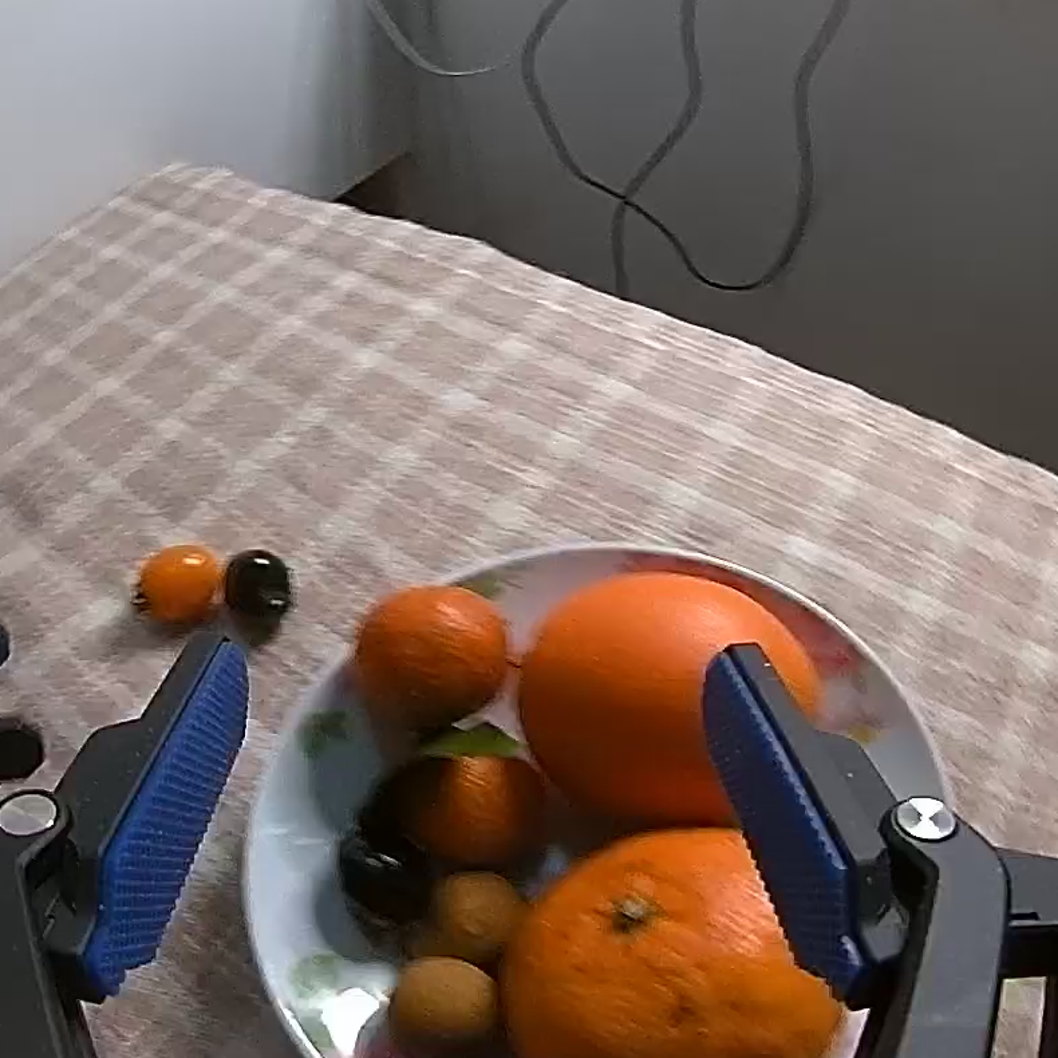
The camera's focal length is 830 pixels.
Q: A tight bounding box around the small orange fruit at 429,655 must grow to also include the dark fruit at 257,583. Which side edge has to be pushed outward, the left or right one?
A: left
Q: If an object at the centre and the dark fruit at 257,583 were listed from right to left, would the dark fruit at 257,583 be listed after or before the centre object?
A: after
